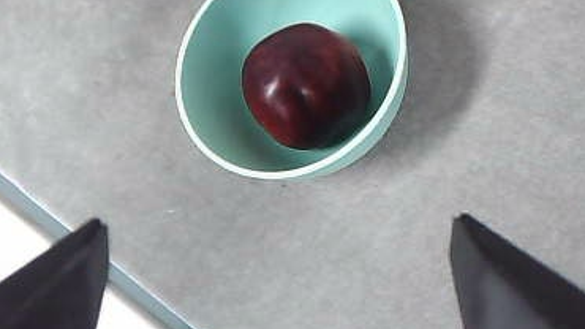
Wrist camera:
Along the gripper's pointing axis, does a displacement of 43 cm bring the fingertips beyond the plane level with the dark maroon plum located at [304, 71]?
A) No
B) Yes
B)
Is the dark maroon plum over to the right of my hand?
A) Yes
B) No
A)
